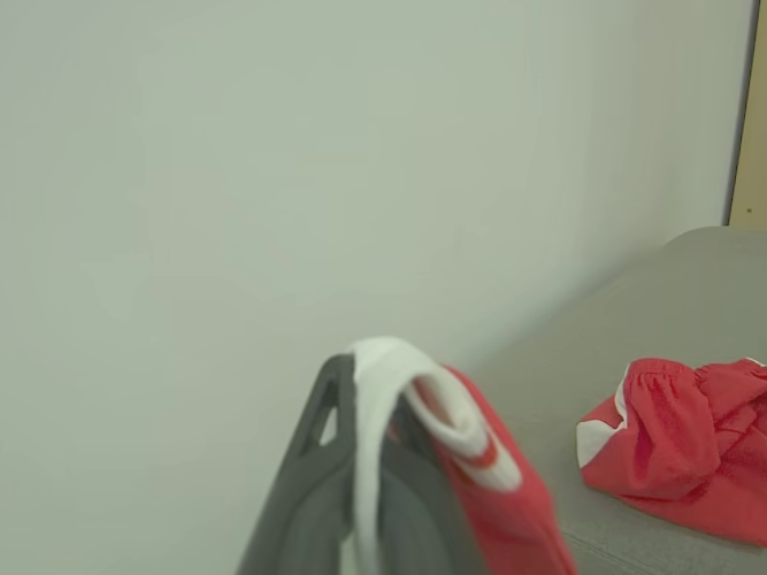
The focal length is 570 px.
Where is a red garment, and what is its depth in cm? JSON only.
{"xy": [708, 427], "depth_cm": 40.4}
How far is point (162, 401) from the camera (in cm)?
49.5
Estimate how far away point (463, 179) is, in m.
0.73
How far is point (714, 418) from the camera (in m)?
0.41
